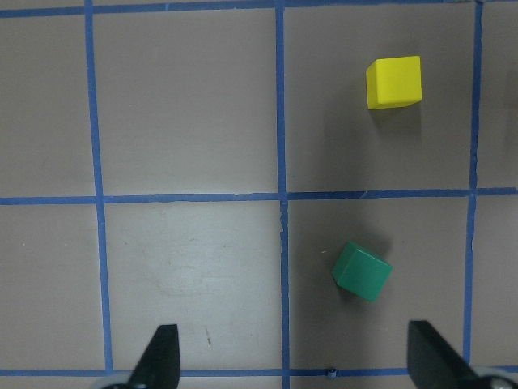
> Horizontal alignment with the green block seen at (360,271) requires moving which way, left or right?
Going by the photo, right.
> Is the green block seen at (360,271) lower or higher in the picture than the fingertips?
In the picture, the green block seen at (360,271) appears higher than the fingertips.
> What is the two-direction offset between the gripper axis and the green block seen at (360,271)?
Move the gripper 100 millimeters right and 61 millimeters down.
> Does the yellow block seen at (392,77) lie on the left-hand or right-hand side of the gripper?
Right, that's it.
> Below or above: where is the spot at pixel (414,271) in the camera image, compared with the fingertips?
In the camera image, the spot at pixel (414,271) is above the fingertips.
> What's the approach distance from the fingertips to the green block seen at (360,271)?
270 millimeters forward.
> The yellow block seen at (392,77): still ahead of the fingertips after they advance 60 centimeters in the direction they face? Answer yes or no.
no
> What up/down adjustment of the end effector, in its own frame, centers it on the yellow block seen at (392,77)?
Move the gripper 159 millimeters up.
